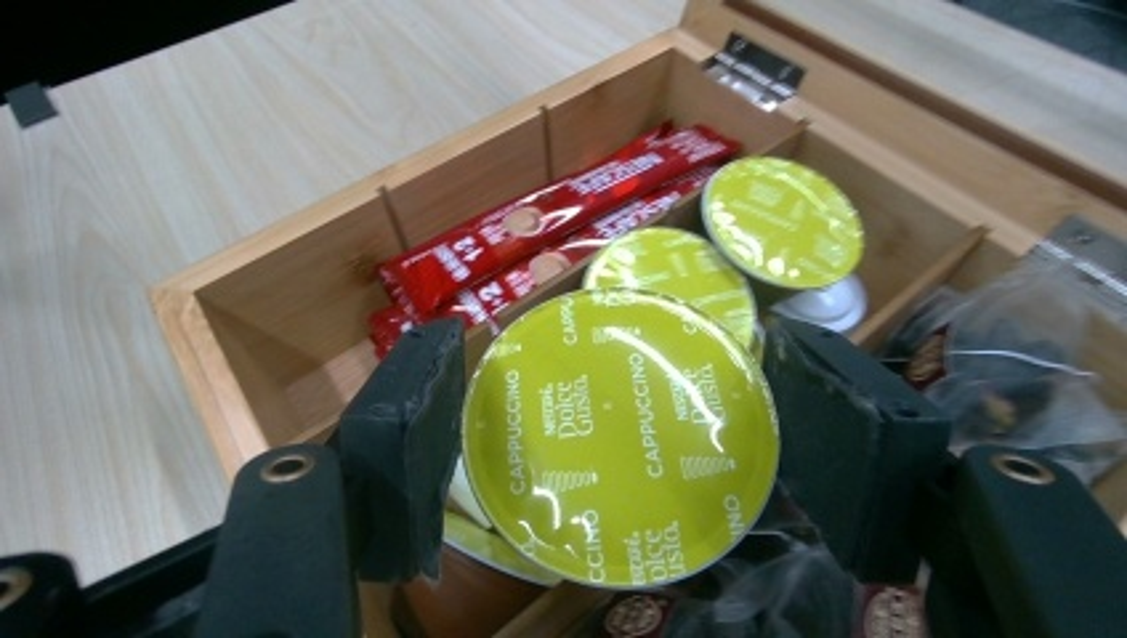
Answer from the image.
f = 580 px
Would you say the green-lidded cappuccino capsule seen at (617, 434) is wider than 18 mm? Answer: Yes.
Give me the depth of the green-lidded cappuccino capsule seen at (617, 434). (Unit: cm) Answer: 8.0
